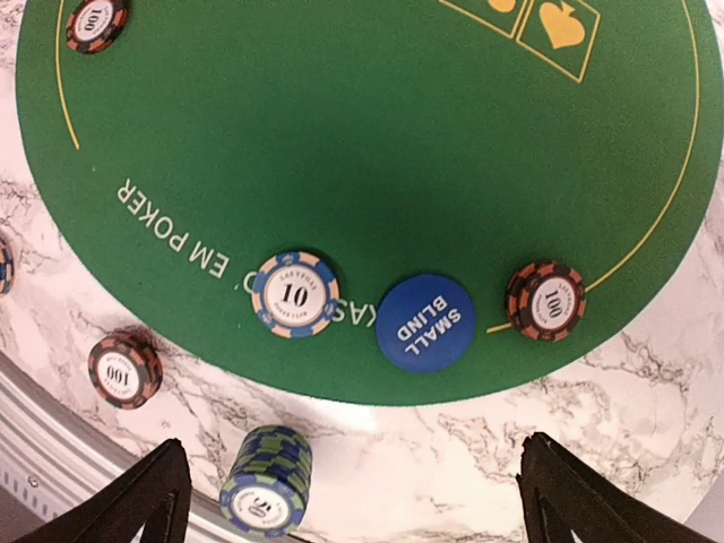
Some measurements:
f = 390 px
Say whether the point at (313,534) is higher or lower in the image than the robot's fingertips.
lower

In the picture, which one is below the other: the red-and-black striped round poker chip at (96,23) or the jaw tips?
the jaw tips

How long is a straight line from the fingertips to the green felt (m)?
about 0.138 metres

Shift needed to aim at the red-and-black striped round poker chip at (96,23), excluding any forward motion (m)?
left: 0.140 metres, up: 0.142 metres

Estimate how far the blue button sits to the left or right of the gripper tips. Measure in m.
right: 0.034 metres

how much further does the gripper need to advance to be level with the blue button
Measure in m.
about 0.091 metres

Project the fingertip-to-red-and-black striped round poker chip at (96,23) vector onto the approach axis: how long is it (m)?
about 0.133 metres

